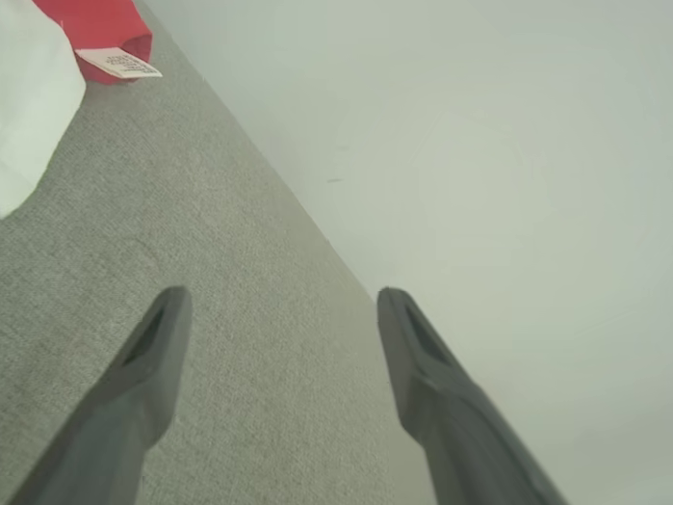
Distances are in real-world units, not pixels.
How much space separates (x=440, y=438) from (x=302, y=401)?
8.57 inches

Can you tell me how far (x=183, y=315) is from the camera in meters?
0.10

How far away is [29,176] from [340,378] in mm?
255

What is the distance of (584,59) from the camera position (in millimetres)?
597

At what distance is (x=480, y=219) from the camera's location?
710mm

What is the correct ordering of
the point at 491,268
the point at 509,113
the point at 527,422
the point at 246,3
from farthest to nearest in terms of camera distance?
the point at 527,422
the point at 491,268
the point at 509,113
the point at 246,3

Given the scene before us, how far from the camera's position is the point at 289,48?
56.3 centimetres

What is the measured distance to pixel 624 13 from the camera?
1.877 feet

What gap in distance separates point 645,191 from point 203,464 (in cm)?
72.1

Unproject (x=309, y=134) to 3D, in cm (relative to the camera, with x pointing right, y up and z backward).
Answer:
(-3.8, 15.5, -62.2)

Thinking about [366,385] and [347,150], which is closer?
[366,385]

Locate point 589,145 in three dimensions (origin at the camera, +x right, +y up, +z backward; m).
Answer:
(0.325, 0.138, -0.658)

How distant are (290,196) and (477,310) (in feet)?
1.60

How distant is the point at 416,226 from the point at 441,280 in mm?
114

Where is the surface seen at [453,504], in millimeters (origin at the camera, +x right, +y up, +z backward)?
(19, -40, -73)

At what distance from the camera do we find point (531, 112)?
627mm

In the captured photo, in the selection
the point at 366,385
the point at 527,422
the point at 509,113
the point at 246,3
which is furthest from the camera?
the point at 527,422

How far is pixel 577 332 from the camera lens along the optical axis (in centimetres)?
84.9

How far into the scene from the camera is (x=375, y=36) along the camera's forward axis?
56.3 centimetres

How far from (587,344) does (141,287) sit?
0.86 m

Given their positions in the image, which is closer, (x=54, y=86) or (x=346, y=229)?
(x=54, y=86)

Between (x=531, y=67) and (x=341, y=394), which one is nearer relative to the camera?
(x=341, y=394)

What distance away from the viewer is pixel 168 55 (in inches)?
13.13
